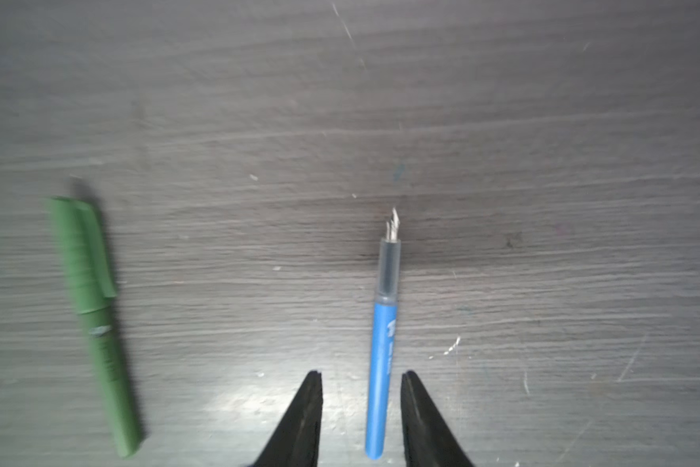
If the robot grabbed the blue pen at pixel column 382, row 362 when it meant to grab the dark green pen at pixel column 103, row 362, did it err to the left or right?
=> Right
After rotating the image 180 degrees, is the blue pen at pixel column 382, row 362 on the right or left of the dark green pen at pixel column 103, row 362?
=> Left
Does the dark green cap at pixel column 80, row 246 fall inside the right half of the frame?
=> No
